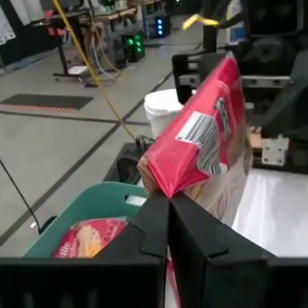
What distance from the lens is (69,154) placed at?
2.42 metres

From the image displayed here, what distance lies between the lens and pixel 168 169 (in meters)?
0.11

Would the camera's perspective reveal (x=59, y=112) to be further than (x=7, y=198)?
Yes

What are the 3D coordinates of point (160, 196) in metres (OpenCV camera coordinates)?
(0.002, 0.015, 0.099)

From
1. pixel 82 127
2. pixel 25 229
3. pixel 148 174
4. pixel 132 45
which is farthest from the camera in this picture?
pixel 132 45

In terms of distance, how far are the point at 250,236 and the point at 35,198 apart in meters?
1.79

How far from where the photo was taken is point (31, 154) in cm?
251.1

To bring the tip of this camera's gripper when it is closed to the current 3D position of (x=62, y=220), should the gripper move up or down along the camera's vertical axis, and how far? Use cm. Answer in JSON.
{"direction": "down", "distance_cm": 8.6}

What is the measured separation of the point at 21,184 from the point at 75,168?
1.405 feet

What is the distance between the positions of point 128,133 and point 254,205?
6.883 ft

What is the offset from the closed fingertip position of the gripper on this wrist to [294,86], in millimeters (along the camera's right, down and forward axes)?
(90, -66, 83)

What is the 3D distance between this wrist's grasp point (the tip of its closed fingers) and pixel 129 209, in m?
0.41

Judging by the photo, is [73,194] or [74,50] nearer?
[73,194]

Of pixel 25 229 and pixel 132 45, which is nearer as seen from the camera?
pixel 25 229

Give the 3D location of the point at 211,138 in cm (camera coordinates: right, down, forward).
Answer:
(2.6, -0.7, 12.9)

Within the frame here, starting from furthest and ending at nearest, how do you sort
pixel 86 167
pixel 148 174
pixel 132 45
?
pixel 132 45 → pixel 86 167 → pixel 148 174

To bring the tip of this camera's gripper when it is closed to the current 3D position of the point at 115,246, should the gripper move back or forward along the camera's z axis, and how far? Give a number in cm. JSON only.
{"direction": "back", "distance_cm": 4.5}

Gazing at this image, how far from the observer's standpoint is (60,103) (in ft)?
11.41

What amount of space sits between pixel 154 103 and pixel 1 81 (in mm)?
4180

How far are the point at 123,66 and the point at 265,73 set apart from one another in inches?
178.86

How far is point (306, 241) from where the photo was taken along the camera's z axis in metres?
0.49

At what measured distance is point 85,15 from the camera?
4.08 m

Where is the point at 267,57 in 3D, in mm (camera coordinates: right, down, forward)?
(96, -83, 239)

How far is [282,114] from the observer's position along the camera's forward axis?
0.19 metres

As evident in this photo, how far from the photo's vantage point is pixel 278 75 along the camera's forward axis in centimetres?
24.0

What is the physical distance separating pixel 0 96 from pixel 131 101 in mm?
2205

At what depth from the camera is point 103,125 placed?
9.246 ft
